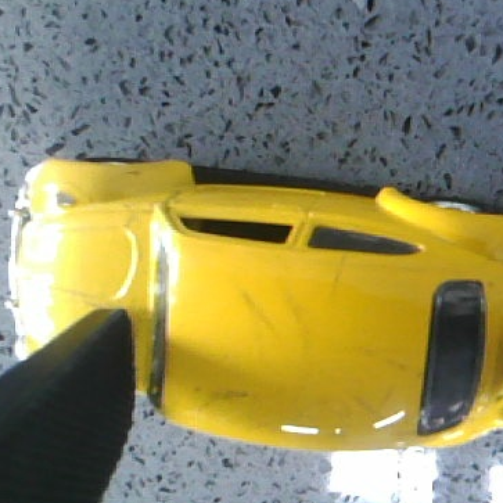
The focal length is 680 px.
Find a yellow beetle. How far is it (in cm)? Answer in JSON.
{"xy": [309, 318], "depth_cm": 10.5}
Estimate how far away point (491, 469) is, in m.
0.145
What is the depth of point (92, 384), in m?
0.097
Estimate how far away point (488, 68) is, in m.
0.133
